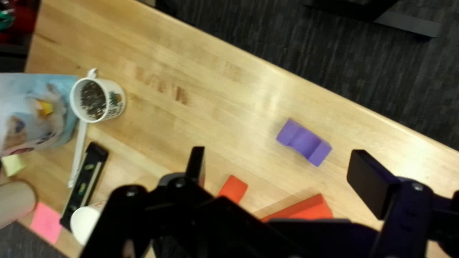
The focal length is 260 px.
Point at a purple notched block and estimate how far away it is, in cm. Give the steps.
Pixel: (303, 142)
Edge pixels: (282, 128), (325, 157)
Apparent span = sqrt((325 - 282)^2 + (157 - 128)^2) = 52 px
Physical span ≈ 7.7 cm
Distance from the camera = focal length * physical span / apparent span = 260 * 7.7 / 52 = 38.5 cm
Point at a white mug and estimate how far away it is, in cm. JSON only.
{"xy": [115, 101], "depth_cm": 47.2}
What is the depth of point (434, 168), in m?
0.393
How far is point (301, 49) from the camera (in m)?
1.293
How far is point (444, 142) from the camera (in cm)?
120.9
